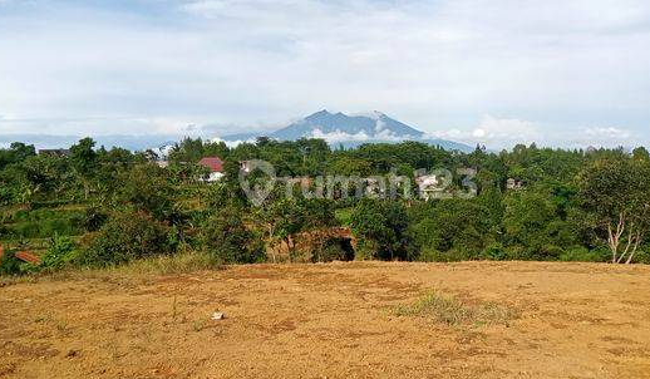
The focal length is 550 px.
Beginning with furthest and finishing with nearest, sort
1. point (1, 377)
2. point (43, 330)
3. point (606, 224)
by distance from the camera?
point (606, 224) → point (43, 330) → point (1, 377)

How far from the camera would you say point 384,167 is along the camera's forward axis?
72.0m

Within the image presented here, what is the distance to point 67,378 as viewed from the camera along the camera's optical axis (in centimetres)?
412

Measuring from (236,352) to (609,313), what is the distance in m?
3.65

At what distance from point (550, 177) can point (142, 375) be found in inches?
2372

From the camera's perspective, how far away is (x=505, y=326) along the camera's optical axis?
5026mm

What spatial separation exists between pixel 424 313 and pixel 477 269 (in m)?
3.69

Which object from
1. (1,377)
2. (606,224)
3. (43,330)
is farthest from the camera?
(606,224)

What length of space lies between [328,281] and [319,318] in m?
2.33

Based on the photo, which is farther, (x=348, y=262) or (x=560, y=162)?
(x=560, y=162)

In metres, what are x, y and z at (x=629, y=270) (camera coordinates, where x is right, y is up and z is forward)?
(4.72, -1.26, 8.35)

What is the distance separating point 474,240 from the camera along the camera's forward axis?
94.9ft

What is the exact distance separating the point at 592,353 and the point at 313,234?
2304 centimetres

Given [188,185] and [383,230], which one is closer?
[383,230]

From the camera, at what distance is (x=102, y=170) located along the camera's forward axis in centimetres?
5229

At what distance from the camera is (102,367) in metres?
4.30

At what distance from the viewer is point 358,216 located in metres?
29.6

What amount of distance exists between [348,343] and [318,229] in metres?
22.4

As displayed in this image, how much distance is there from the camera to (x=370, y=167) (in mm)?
67945

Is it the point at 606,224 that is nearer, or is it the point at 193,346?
the point at 193,346

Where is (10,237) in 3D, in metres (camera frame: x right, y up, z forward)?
(-22.48, -3.46, 41.20)

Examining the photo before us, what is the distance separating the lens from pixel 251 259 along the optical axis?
22.5m

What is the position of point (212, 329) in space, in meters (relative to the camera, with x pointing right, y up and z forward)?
(-1.05, -1.32, 5.32)
